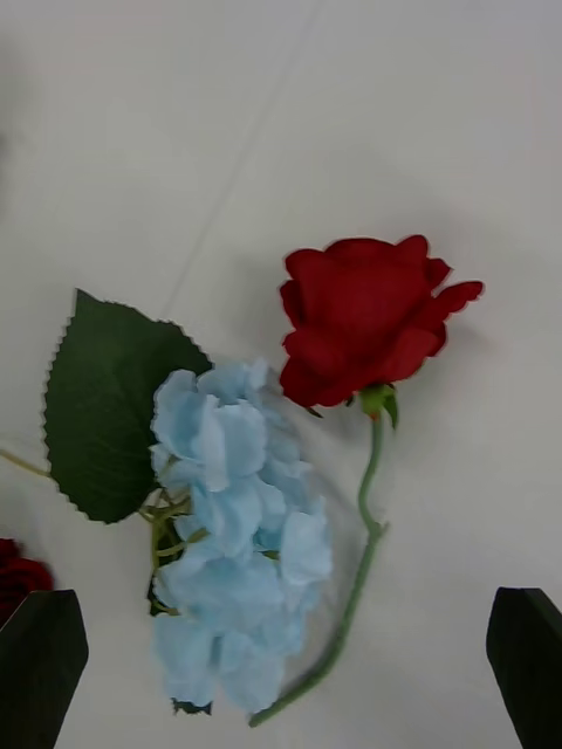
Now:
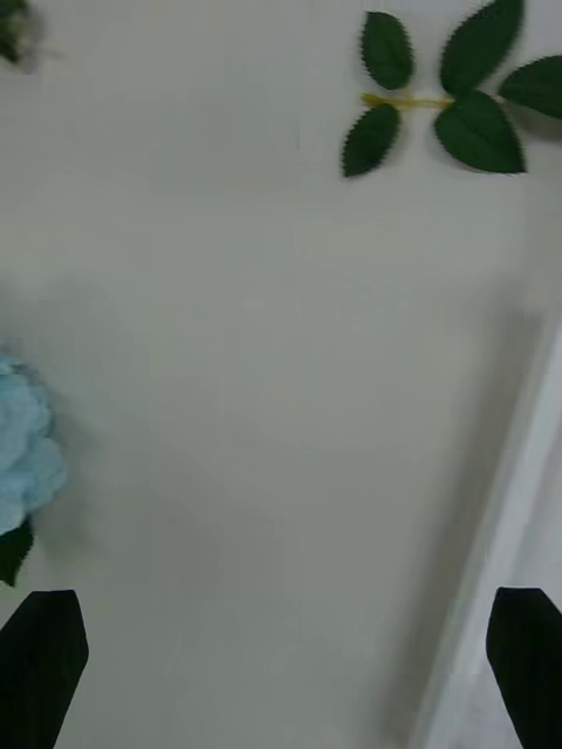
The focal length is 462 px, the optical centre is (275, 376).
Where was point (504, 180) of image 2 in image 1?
out of view
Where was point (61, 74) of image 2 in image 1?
out of view
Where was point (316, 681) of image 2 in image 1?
out of view
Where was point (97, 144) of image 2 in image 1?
[537, 138]
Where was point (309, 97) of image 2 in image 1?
out of view
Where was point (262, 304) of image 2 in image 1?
out of view
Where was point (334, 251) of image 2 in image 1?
out of view
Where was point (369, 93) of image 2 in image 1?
out of view
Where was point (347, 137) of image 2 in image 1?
out of view
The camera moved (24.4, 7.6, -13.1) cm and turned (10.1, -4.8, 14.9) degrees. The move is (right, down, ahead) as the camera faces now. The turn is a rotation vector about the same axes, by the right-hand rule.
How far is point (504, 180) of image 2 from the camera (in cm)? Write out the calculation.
Match in image 1: out of view, so can't triangulate
Estimated depth ≈ 25.7 cm
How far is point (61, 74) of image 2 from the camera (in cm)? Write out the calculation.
Match in image 1: out of view, so can't triangulate
Estimated depth ≈ 35.5 cm
